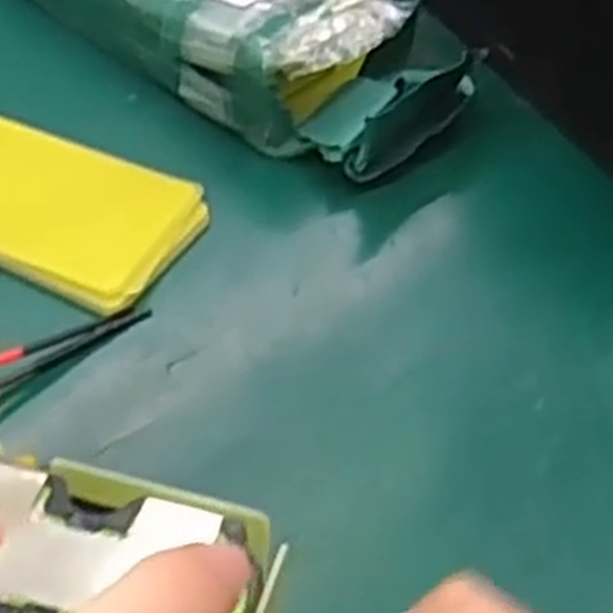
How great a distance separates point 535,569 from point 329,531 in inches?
2.80

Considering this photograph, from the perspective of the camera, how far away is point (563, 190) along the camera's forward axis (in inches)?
19.24

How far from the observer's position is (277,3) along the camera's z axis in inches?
19.21

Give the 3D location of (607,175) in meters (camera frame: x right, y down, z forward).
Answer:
(0.141, -0.061, 0.496)

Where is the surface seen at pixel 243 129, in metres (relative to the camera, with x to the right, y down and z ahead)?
(-0.029, -0.081, 0.494)

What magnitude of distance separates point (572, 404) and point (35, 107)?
0.285m

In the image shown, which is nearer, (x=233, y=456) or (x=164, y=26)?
(x=233, y=456)

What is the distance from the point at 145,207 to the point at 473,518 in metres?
0.187

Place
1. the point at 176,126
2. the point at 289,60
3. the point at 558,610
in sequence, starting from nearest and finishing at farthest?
1. the point at 558,610
2. the point at 289,60
3. the point at 176,126

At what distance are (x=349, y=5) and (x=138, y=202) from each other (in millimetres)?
137

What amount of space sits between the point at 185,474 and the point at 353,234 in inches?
5.55

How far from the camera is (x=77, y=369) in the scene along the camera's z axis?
410 millimetres

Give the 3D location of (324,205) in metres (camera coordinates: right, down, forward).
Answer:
(0.008, -0.046, 0.491)

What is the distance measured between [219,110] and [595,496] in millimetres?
241

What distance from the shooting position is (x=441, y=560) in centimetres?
36.8

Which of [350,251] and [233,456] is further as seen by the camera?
[350,251]

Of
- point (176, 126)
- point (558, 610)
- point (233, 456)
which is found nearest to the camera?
point (558, 610)

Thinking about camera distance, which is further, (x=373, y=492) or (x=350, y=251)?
(x=350, y=251)

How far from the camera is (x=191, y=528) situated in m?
0.204

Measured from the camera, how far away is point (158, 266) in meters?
0.440

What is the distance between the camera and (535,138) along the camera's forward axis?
1.690 ft

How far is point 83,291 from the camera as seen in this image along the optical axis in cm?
43.0

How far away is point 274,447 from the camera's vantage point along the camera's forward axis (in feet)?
1.305
